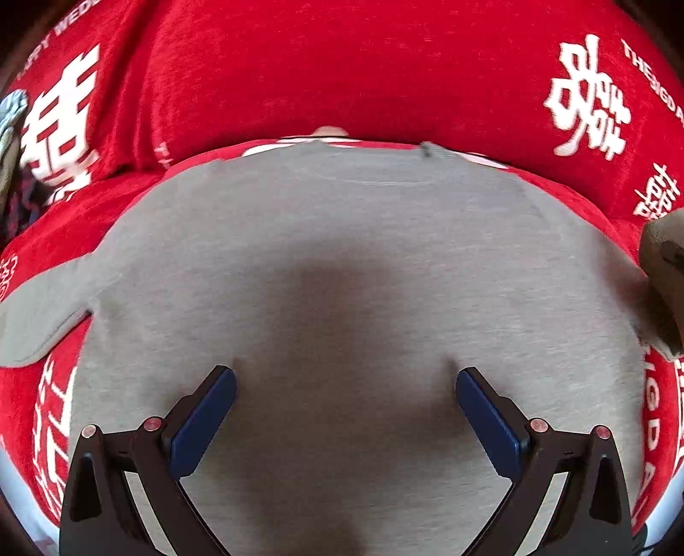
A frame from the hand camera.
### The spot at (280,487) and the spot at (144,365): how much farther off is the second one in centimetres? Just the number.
2.3

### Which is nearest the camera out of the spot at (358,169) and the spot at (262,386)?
spot at (262,386)

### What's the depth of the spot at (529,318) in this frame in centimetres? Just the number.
13.3

